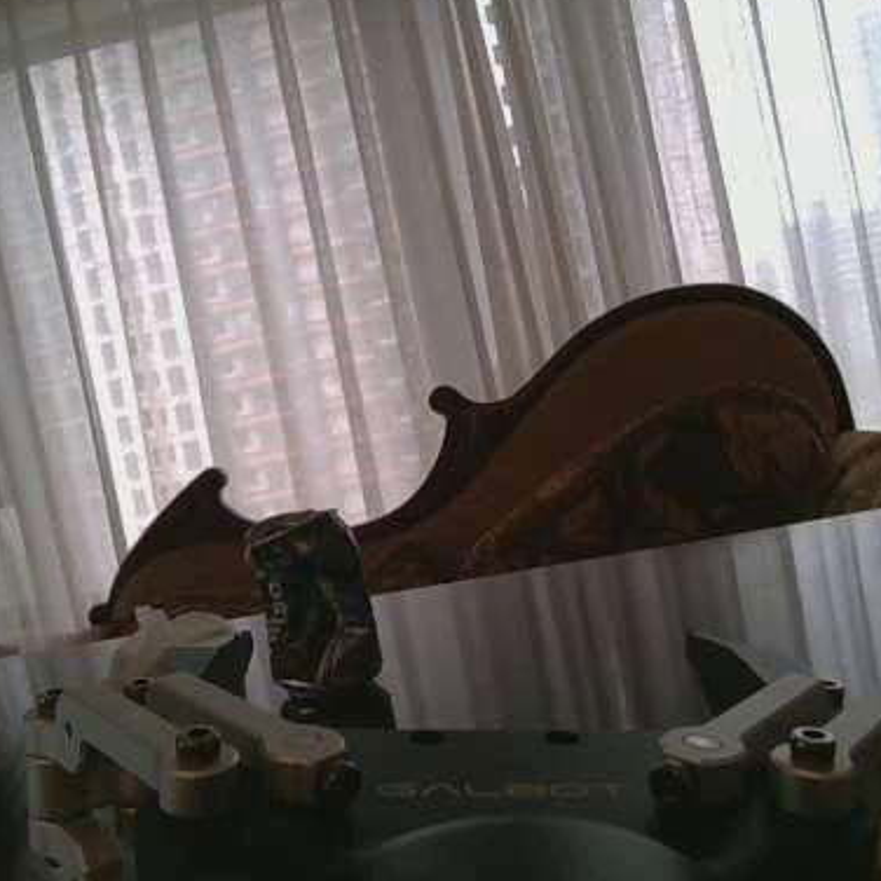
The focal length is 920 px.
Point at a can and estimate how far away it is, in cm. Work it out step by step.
Location: (315, 601)
Endpoints: (292, 514), (334, 687)
Size in pixels = √((334 − 292)² + (687 − 514)²) = 178 px
True size ≈ 9.4 cm
Depth = focal length × true size / size in pixels = 920 × 9.4 / 178 = 48.6 cm
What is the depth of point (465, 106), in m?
2.501
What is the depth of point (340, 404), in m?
2.573
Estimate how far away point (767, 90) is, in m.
2.410
